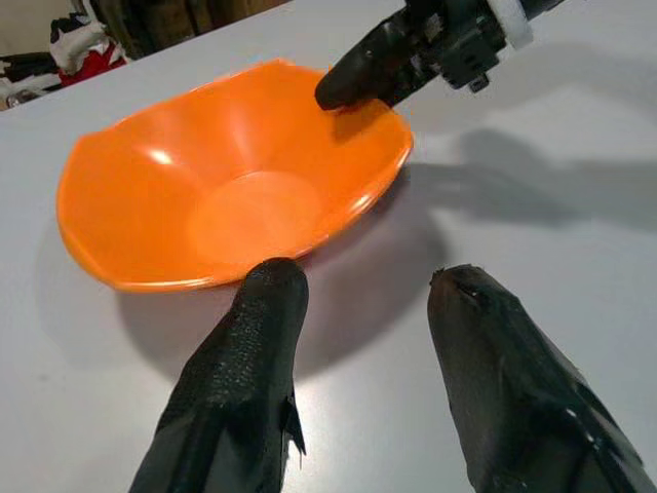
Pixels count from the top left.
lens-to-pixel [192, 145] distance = 12.2 inches
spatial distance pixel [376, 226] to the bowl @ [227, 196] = 4.6 inches
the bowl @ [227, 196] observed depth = 12.0 inches
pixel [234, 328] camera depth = 2.7 inches
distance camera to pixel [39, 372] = 8.5 inches
